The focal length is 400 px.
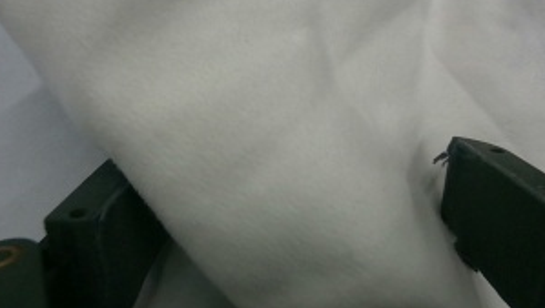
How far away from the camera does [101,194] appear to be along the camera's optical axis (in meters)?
0.07

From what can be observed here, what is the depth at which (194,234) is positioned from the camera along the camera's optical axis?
6.4 centimetres

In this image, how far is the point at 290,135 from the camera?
0.06m

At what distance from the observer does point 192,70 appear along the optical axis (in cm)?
6.0

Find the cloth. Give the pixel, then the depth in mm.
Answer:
(290, 135), 63 mm

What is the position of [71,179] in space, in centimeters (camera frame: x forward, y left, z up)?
(10.1, 5.1, -0.6)

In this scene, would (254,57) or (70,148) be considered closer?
(254,57)

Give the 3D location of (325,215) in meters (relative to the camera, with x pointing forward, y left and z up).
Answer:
(0.061, -0.008, -0.009)

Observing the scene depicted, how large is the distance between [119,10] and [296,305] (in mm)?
54

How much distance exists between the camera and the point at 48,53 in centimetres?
6.1

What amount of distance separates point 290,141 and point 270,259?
0.062 ft

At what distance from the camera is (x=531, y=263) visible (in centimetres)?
6.8

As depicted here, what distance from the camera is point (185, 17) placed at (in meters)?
0.06

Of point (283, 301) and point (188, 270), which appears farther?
point (188, 270)

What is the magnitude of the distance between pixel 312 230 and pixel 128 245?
3.5 centimetres

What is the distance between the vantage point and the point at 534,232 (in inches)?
2.65

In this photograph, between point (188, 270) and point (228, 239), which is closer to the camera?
point (228, 239)
